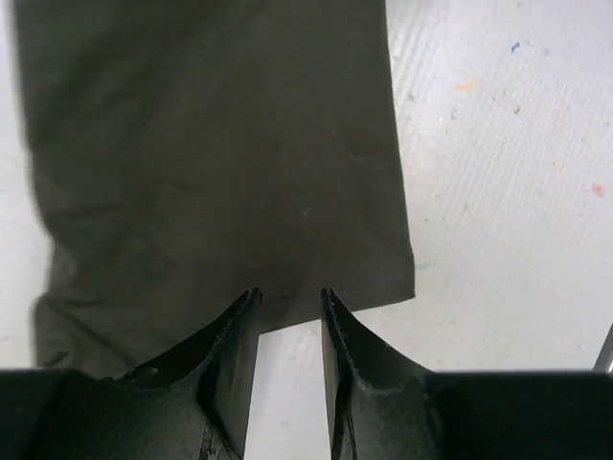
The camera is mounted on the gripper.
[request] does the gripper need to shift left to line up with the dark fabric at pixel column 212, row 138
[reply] yes
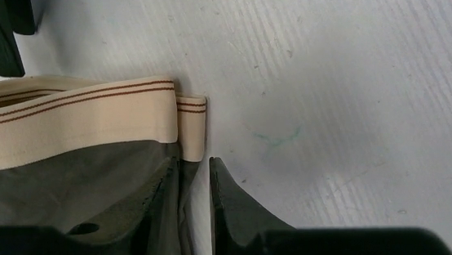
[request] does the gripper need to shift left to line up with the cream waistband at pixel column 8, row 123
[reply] yes
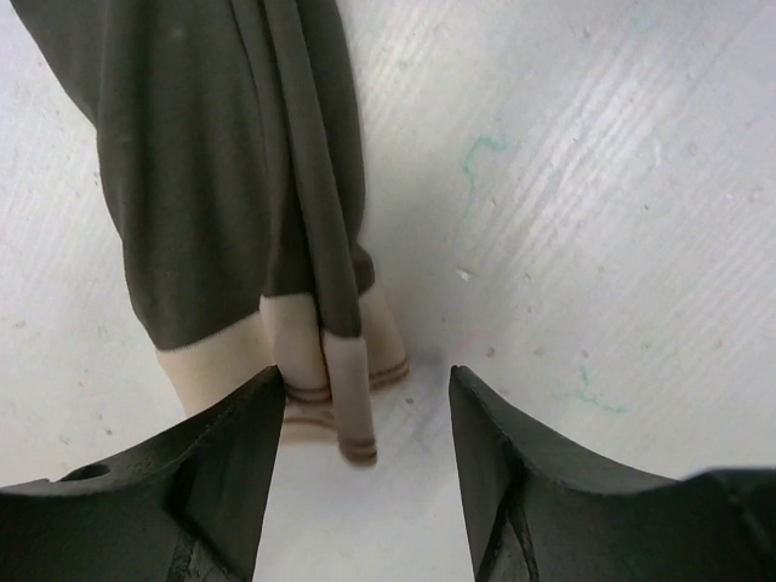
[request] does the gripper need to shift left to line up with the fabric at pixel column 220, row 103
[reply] yes
